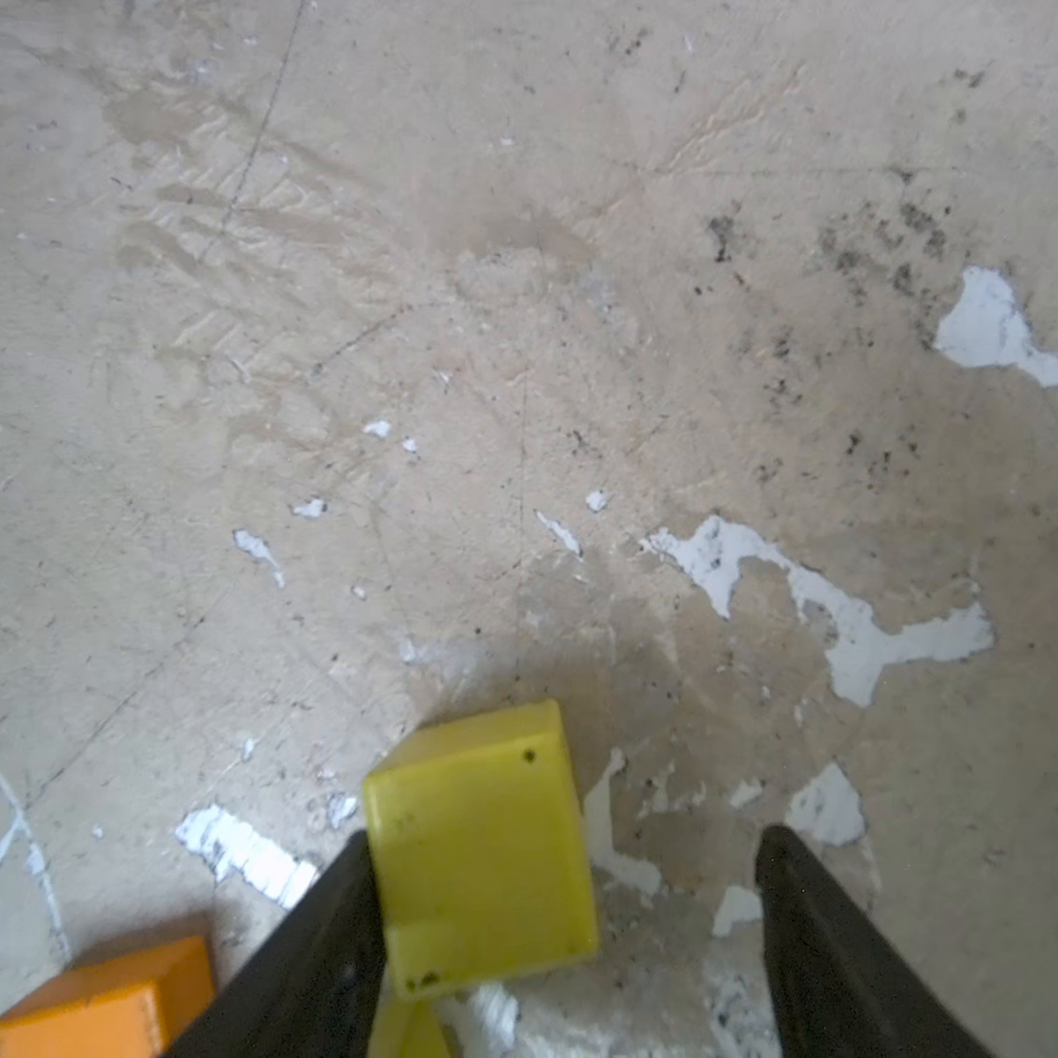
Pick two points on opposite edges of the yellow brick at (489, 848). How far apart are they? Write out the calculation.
Real size ≈ 3.0 cm
Edge pixels: (374, 868), (581, 833)
Apparent size = √((581 - 374)² + (868 - 833)²) = 210 px
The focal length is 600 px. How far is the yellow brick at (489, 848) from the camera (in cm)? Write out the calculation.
Distance from the camera = focal length × real size / apparent size = 600 × 3.0 / 210 = 8.6 cm
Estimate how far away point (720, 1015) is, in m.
0.111
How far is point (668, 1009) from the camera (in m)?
0.111
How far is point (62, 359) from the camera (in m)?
0.121
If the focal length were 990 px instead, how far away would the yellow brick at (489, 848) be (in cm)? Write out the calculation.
Distance from the camera = focal length × real size / apparent size = 990 × 3.0 / 210 = 14.1 cm
